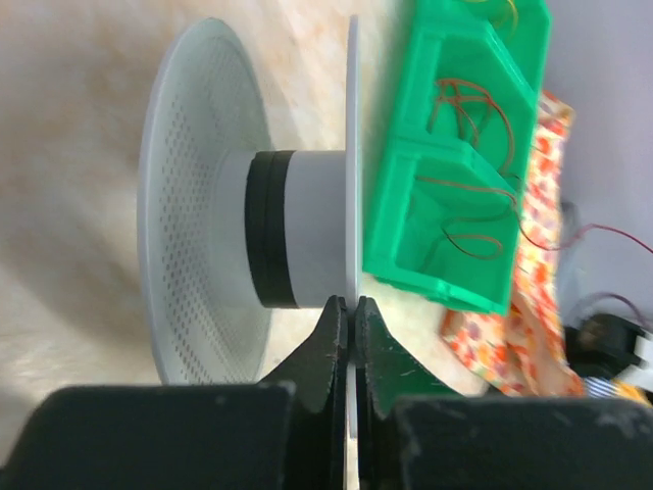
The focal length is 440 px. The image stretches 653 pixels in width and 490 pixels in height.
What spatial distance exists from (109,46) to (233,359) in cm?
18.7

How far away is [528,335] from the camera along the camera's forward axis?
1.906ft

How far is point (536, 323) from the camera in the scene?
567 mm

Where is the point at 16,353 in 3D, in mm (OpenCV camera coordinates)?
(-156, 55, 230)

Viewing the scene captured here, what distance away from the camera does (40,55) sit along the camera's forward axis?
230 mm

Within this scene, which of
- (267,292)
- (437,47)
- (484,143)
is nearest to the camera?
(267,292)

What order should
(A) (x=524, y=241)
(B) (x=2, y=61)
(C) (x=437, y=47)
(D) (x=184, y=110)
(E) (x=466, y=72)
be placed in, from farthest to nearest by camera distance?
(A) (x=524, y=241)
(E) (x=466, y=72)
(C) (x=437, y=47)
(B) (x=2, y=61)
(D) (x=184, y=110)

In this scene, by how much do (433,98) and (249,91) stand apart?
0.910 feet

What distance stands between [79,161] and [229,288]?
121 mm

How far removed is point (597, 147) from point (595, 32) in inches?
7.75

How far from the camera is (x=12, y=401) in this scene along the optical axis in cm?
23.0

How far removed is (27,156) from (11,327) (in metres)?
0.086

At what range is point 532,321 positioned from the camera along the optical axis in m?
0.570

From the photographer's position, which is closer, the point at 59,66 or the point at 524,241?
the point at 59,66

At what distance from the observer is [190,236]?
165 millimetres

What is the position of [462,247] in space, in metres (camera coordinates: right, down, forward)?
(0.147, 0.003, 0.466)

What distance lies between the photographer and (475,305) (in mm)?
408

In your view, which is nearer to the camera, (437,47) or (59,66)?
(59,66)

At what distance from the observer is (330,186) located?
18.5 cm

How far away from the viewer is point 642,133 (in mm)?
685

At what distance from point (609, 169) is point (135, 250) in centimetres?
80.3

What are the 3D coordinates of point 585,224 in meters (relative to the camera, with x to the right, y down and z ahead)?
(0.519, -0.042, 0.850)
